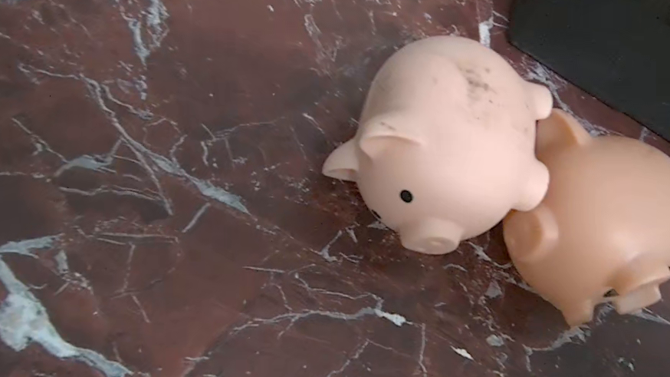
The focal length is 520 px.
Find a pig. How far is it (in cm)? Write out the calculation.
Location: (441, 163)
Edges: (395, 229), (509, 64)
Apparent span = √((509 − 395)² + (229 − 64)²) = 201 px
True span ≈ 10.6 cm
Distance from the camera = focal length × true span ÷ apparent span = 520 × 10.6 ÷ 201 = 27.4 cm
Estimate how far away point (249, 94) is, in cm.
33.3
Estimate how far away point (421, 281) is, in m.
0.337
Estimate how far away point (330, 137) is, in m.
0.345
